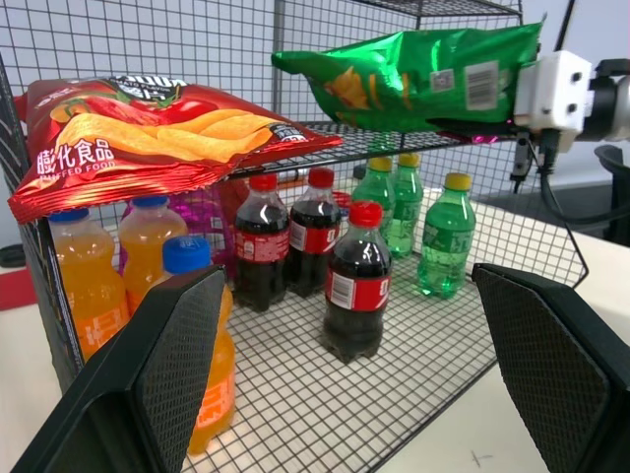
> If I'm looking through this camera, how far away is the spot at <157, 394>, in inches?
2.5 in from the camera.
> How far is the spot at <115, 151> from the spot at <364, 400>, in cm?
The distance is about 28.0 cm.
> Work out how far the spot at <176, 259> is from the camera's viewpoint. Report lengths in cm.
It's roughly 22.9 cm from the lens.
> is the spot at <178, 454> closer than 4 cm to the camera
no
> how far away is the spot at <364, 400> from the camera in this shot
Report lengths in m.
I'd say 0.336 m.
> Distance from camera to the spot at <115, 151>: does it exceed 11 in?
no
